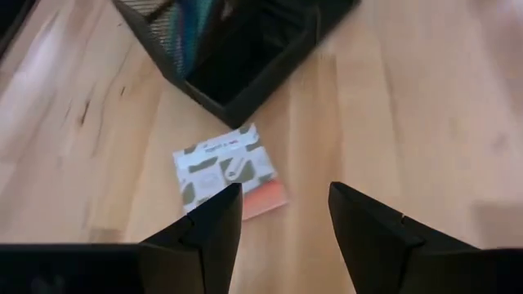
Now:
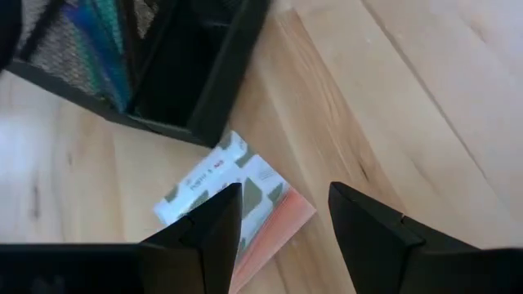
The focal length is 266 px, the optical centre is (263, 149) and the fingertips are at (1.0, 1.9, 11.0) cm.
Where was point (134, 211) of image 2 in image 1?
[157, 150]
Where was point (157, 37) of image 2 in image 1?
[226, 35]
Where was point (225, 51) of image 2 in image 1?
[273, 66]
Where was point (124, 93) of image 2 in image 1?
[187, 63]
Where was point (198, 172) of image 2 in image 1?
[215, 142]
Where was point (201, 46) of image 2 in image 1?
[255, 52]
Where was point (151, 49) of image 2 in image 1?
[219, 42]
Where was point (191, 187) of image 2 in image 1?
[206, 150]
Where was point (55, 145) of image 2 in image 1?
[115, 76]
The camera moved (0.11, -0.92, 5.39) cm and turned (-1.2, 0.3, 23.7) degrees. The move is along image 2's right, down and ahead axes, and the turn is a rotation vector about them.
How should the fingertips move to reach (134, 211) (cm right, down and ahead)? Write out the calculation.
In image 1: (157, 150)
Lens distortion: small
Corrected for the turn = (157, 150) rotated by (1.2, -0.3, -23.7) degrees = (164, 187)
Disparity in x = 164 − 134 = 30 px
Pixels from centre = 164 − 263 = -99 px
Depth = (focal length × move right − pixels from centre × move ahead) ÷ disparity = (266 × 0.11 − (-99) × 5.39) ÷ 30 = (29.26 − (-533.61)) ÷ 30 = 562.87 ÷ 30 = 18.8 cm
Right of the camera = (x − centre x) × depth ÷ focal length = (134 − 263) × 18.8 ÷ 266 = -9.1 cm
Down from the camera = (y − centre y) × depth ÷ focal length = (211 − 149) × 18.8 ÷ 266 = 4.4 cm
From the fingertips = (right, down, depth) − fingertips = (-9.1, 4.4, 18.8) − (1.0, 1.9, 11.0) = (-10.1, 2.5, 7.8) cm
Would closing now pinch that exact spot? no
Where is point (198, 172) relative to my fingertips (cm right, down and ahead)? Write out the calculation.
In image 1: (215, 142)
Lens distortion: small
Corrected for the turn = (215, 142) rotated by (1.2, -0.3, -23.7) degrees = (214, 157)
Disparity in x = 214 − 198 = 16 px
Pixels from centre = 214 − 263 = -49 px
Depth = (focal length × move right − pixels from centre × move ahead) ÷ disparity = (266 × 0.11 − (-49) × 5.39) ÷ 16 = (29.26 − (-264.11)) ÷ 16 = 293.37 ÷ 16 = 18.3 cm
Right of the camera = (x − centre x) × depth ÷ focal length = (198 − 263) × 18.3 ÷ 266 = -4.5 cm
Down from the camera = (y − centre y) × depth ÷ focal length = (172 − 149) × 18.3 ÷ 266 = 1.6 cm
From the fingertips = (right, down, depth) − fingertips = (-4.5, 1.6, 18.3) − (1.0, 1.9, 11.0) = (-5.5, -0.3, 7.3) cm
Would closing now pinch that exact spot? no
